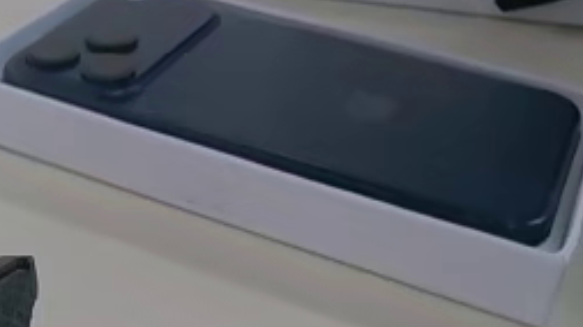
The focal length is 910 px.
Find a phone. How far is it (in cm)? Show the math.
Pixel: (180, 90)
Opposite edges: (57, 27), (568, 176)
Size in the image = √((568 − 57)² + (176 − 27)²) = 532 px
Actual size ≈ 15.5 cm
Distance from the camera = focal length × actual size ÷ size in the image = 910 × 15.5 ÷ 532 = 26.5 cm
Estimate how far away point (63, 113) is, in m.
0.25
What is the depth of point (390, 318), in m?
0.21
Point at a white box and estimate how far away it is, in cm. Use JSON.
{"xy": [510, 279], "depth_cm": 21.3}
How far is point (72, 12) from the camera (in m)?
0.29
